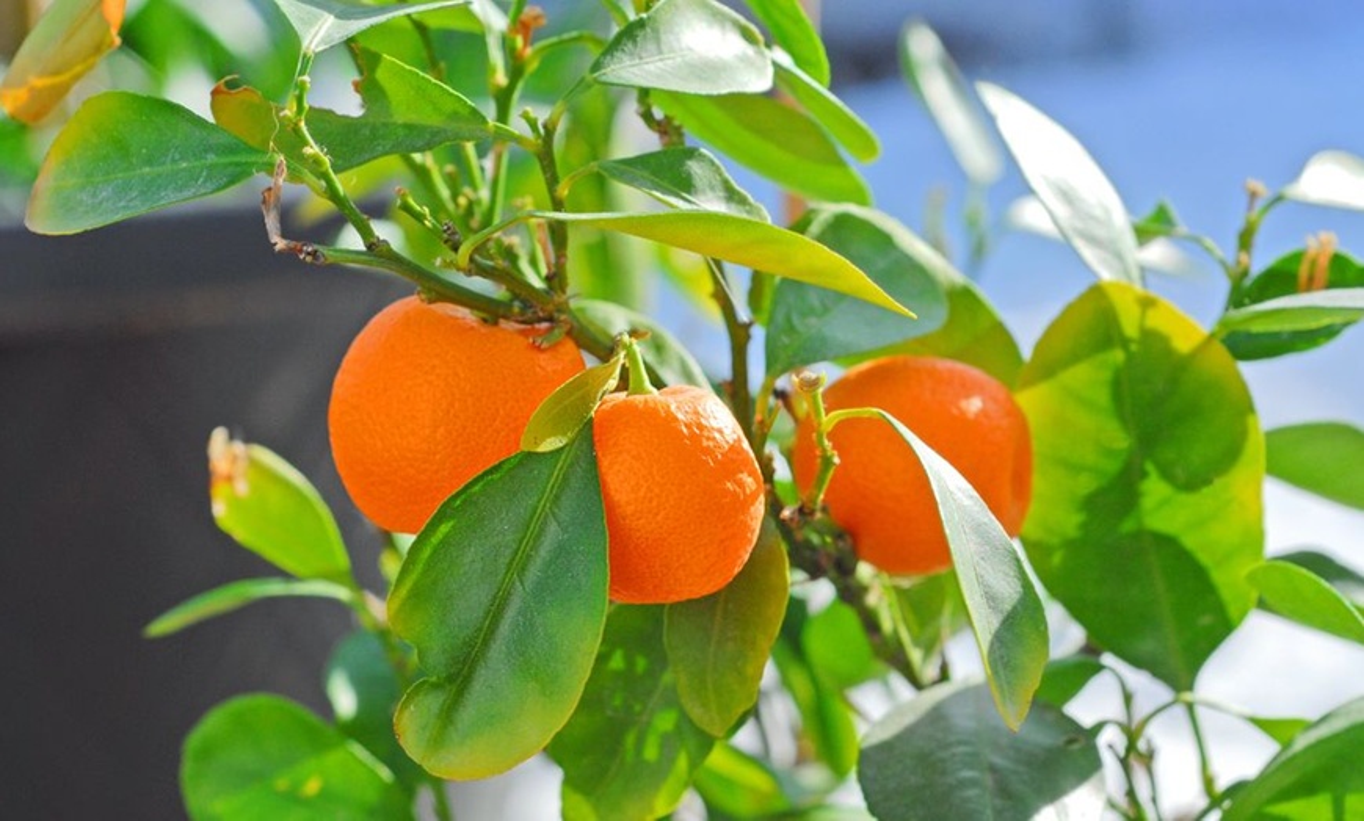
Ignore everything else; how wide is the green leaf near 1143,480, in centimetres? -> I'd put it at 4.2 centimetres.
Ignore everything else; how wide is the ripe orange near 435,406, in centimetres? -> I'd put it at 3.8 centimetres.
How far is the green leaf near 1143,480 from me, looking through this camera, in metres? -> 0.421 metres or so.
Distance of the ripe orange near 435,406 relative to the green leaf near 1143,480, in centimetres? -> 13.7 centimetres or so.
